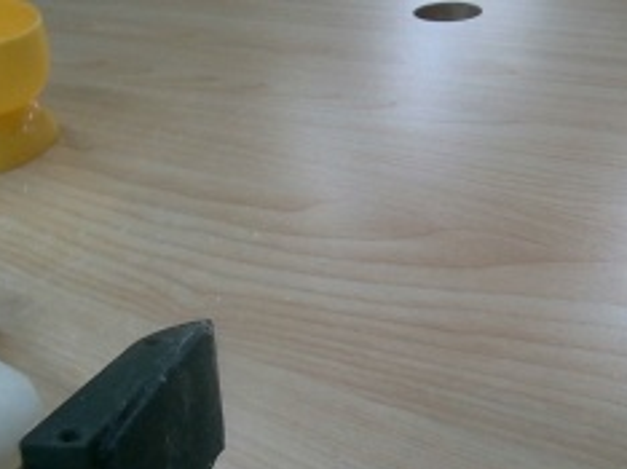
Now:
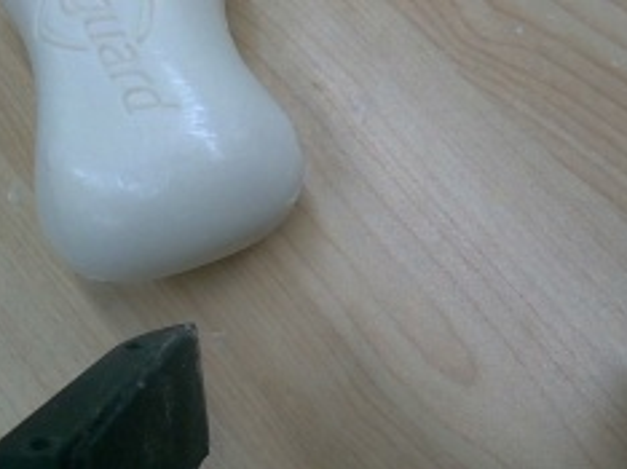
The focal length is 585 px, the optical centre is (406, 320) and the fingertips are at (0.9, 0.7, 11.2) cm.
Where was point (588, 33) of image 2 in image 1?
[265, 288]
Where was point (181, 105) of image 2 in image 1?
out of view
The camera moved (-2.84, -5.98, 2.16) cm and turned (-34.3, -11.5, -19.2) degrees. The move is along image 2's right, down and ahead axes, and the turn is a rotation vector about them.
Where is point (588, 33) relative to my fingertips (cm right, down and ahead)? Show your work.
Match in image 1: (265, 288)
Lens distortion: small
Corrected for the turn = (265, 288) rotated by (34.3, 11.5, 19.2) degrees = (458, -154)
Disparity in y = -154 - 33 = -187 px
Pixels from centre = -154 - 320 = -474 px
Depth = (focal length * move down - pixels from centre * move ahead) / disparity = (585 * (-5.98) - (-474) * 2.16) / (-187) = (-3498.3 - (-1023.84)) / (-187) = -2474.46 / (-187) = 13.2 cm
Right of the camera = (x - centre x) * depth / focal length = (588 - 406) * 13.2 / 585 = 4.1 cm
Down from the camera = (y - centre y) * depth / focal length = (33 - 320) * 13.2 / 585 = -6.5 cm
From the fingertips = (right, down, depth) - fingertips = (4.1, -6.5, 13.2) - (0.9, 0.7, 11.2) = (3.2, -7.2, 2.0) cm
Between the fingers? no
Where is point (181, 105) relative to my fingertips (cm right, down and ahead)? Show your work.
Match in image 1: out of view, so can't triangulate
Depth by eye: about 10.3 cm
Right of the camera = (x - centre x) * depth / focal length = (181 - 406) * 10.3 / 585 = -4.0 cm
Down from the camera = (y - centre y) * depth / focal length = (105 - 320) * 10.3 / 585 = -3.8 cm
From the fingertips = (right, down, depth) - fingertips = (-4.0, -3.8, 10.3) - (0.9, 0.7, 11.2) = (-4.9, -4.5, -0.9) cm
Between the fingers? no
